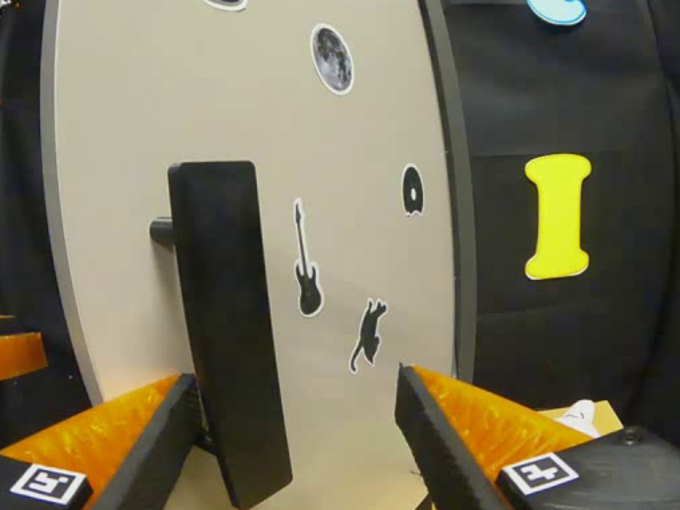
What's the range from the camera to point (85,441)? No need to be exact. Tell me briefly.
Seen from the camera, point (85,441) lies at a depth of 95 mm.
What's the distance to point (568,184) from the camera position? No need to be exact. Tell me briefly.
From where the picture was taken, point (568,184) is about 876 mm away.
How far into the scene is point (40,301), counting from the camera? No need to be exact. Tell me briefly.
The estimated depth of point (40,301) from the camera is 1011 mm.
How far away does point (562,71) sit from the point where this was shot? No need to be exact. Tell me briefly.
The z-distance from the camera to point (562,71) is 807 mm.
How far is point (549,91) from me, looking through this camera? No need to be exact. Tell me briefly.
Point (549,91) appears at a camera distance of 824 mm.
